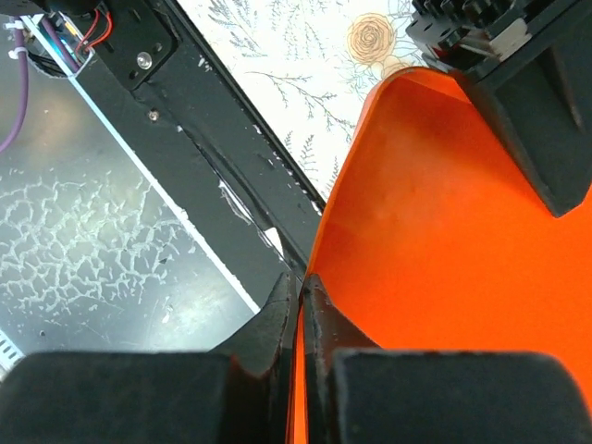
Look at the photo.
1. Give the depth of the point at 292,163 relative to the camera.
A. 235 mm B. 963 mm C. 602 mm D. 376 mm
D
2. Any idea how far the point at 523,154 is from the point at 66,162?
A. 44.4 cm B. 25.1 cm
A
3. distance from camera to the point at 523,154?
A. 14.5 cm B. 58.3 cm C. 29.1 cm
A
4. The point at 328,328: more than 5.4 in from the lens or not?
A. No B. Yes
A
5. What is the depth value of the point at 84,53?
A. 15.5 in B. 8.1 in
A
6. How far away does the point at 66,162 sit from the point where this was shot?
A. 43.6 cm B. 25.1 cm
A
